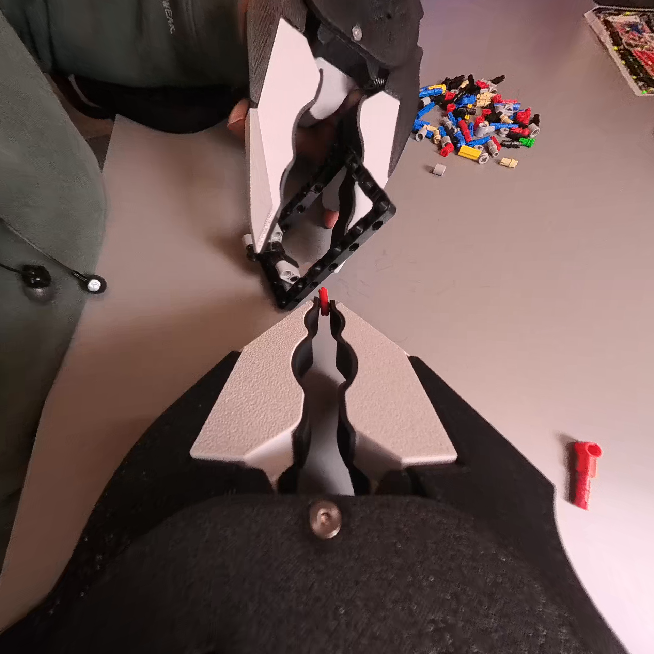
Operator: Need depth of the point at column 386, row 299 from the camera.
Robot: 181 mm
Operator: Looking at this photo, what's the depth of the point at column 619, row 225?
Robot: 201 mm
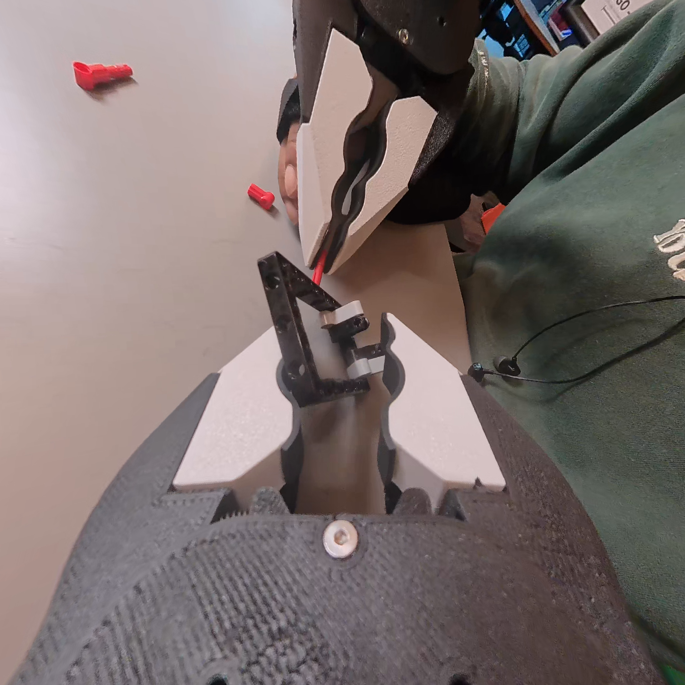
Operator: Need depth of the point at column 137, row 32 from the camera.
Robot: 181 mm
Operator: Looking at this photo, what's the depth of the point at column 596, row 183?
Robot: 235 mm
